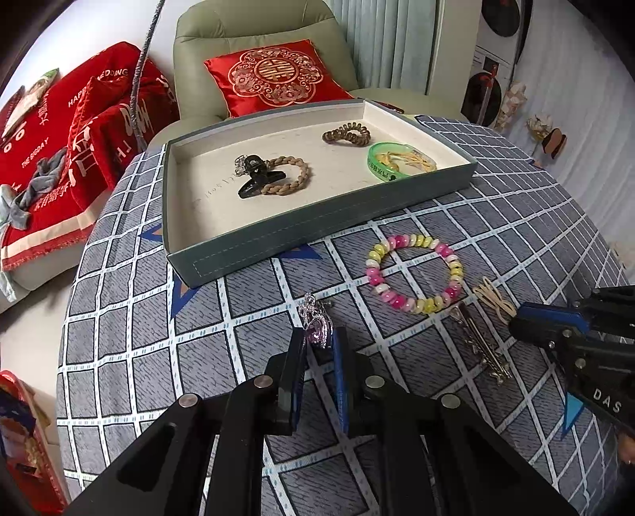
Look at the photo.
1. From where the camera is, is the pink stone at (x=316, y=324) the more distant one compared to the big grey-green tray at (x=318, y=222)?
no
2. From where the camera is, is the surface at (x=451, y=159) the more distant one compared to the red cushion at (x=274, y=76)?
no
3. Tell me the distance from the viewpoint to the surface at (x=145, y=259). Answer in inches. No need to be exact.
6 inches
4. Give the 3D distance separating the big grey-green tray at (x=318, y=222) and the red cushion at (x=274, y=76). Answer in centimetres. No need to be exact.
74 centimetres
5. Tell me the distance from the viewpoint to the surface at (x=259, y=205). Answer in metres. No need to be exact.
0.19 metres
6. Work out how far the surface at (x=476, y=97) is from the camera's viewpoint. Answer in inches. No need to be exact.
40 inches
